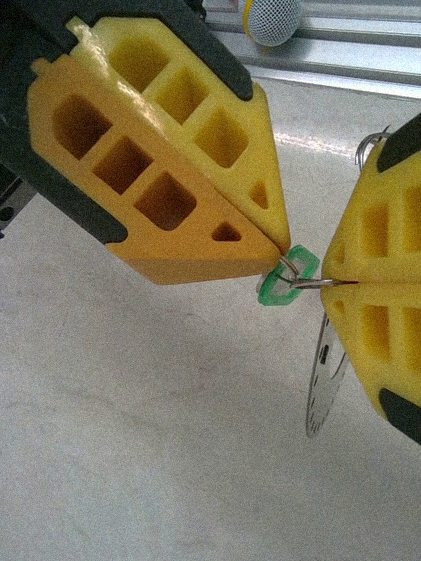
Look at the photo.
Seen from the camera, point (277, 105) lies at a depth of 316 mm.
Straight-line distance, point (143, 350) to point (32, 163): 313 mm.
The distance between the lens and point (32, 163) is 68 mm.
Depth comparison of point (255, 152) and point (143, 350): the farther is point (143, 350).
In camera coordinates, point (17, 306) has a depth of 448 mm.
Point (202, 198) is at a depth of 74 mm.
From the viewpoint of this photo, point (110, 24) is 71 mm away.
